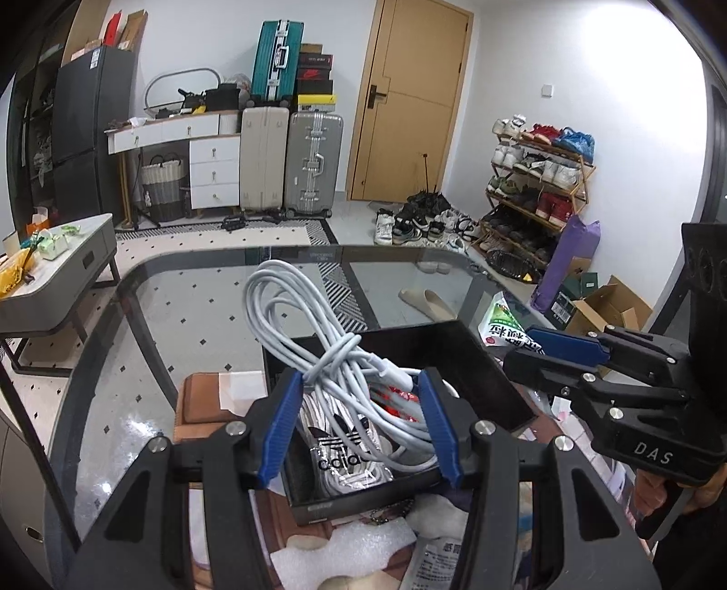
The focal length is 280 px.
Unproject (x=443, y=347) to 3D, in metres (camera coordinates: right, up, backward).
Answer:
(0.078, -0.044, -0.256)

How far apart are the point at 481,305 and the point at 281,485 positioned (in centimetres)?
41.4

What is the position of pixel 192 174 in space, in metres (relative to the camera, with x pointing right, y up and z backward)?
(-1.108, 0.834, -1.439)

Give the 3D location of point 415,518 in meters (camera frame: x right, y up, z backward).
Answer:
(0.036, -0.145, -0.144)

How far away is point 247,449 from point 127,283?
454mm

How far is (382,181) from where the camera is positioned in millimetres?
2348

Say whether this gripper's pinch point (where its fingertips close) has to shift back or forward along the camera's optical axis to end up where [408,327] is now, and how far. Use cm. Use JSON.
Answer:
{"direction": "forward", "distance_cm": 10.0}

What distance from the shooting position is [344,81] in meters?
1.704

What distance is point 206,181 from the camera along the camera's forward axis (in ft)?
4.926

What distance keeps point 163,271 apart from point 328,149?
1.517 meters

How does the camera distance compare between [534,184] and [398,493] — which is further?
[534,184]

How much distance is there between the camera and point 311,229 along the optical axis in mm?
1705

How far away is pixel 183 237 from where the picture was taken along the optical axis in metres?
1.415

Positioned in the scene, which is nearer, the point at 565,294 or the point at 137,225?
the point at 565,294

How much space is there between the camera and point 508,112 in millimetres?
1574

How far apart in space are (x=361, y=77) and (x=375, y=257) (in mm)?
2072

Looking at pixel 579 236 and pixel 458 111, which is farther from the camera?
pixel 458 111

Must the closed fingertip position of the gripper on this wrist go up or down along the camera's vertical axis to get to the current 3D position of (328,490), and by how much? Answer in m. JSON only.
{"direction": "down", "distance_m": 0.088}

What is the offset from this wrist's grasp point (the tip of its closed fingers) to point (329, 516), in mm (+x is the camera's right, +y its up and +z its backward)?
(-20, -102, -8)

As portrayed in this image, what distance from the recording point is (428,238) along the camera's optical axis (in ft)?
5.944

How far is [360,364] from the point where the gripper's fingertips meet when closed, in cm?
1.7

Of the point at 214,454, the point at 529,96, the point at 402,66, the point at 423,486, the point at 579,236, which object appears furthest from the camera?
the point at 402,66

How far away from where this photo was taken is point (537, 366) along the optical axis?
0.121 metres

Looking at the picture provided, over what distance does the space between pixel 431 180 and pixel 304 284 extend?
2690 mm

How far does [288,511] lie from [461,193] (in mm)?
2625

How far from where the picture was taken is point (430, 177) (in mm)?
2431

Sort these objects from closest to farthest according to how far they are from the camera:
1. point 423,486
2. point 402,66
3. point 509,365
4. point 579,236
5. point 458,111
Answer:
point 509,365 < point 423,486 < point 579,236 < point 402,66 < point 458,111
